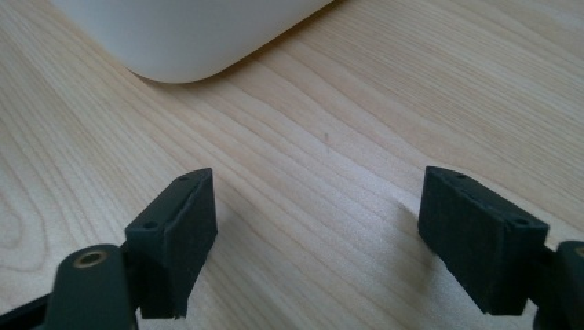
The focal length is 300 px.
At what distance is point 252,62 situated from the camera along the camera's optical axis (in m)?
0.157

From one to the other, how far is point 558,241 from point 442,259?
6.5 cm

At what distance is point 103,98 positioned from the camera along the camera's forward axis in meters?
0.145

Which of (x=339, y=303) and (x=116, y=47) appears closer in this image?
(x=339, y=303)

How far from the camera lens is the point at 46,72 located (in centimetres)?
15.4

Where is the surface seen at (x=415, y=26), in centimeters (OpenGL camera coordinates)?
(7.1, 8.0, -17.2)

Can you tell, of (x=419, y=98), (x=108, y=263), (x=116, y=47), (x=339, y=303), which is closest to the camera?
(x=108, y=263)

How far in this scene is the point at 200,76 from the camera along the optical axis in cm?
13.8

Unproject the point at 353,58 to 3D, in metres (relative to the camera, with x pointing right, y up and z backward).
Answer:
(0.033, 0.057, -0.159)

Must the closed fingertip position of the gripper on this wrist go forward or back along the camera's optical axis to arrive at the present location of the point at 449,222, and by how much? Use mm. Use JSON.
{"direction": "back", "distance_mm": 34}

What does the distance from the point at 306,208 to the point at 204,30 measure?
0.270 feet

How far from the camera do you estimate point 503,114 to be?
140mm

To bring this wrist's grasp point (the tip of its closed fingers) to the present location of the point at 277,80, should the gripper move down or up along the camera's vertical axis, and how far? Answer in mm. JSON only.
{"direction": "up", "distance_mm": 49}

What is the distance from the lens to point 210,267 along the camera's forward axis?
106mm

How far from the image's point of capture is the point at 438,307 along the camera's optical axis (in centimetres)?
10.0

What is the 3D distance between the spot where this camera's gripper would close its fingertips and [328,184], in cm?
1.2

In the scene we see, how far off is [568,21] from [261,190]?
20.3 centimetres

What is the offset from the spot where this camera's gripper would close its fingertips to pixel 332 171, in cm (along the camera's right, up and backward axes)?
(0.8, 0.4, -1.3)

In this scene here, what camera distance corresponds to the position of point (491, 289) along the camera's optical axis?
6.5 centimetres

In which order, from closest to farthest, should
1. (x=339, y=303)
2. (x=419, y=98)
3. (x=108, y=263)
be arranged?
1. (x=108, y=263)
2. (x=339, y=303)
3. (x=419, y=98)

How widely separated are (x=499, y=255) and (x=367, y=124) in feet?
0.277

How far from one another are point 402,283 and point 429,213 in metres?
0.031

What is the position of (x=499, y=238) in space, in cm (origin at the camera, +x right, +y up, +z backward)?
(4.3, -1.5, -6.2)

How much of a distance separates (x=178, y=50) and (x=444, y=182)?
111 millimetres

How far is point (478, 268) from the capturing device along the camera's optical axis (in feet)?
0.225

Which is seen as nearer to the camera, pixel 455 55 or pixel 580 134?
pixel 580 134

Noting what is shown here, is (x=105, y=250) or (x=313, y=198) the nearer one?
(x=105, y=250)
